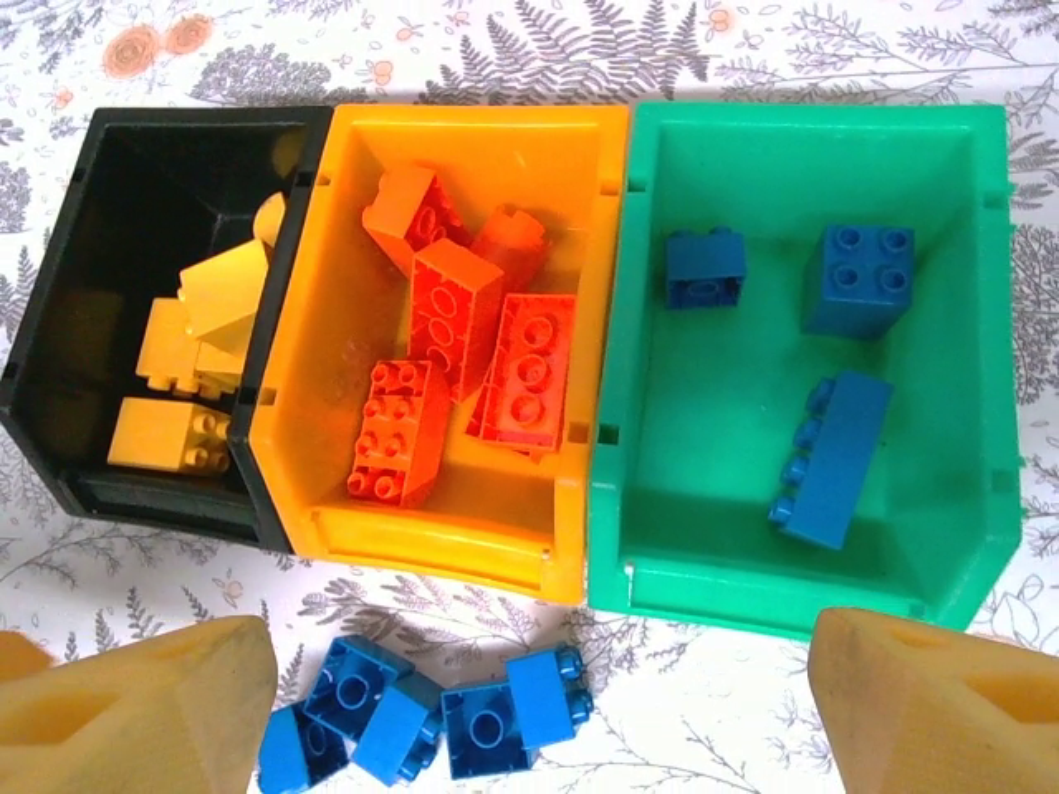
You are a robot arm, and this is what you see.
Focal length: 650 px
The depth of the red-orange lego located at (406, 409) is 269 mm.
A gripper closing on the green container located at (707, 387) needs an opening of about 119 mm.
Measured end to end, the red-orange lego located at (406, 409) is approximately 60 mm.
To grasp the red-orange lego located at (406, 409), the gripper must open about 36 mm.
Measured end to end, the orange container located at (520, 161) is approximately 179 mm.
The distance from the green container located at (707, 387) to the red-orange lego located at (406, 409) is 128 mm.
